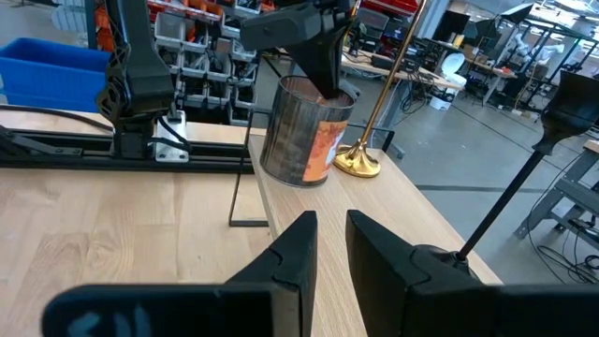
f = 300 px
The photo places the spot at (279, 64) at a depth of 4.38 meters.
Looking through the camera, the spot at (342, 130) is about 0.28 meters away.
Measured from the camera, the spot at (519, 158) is 3.80 meters away.
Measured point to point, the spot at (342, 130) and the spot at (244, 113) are 2.01 meters apart.
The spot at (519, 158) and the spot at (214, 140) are 4.37 meters apart.
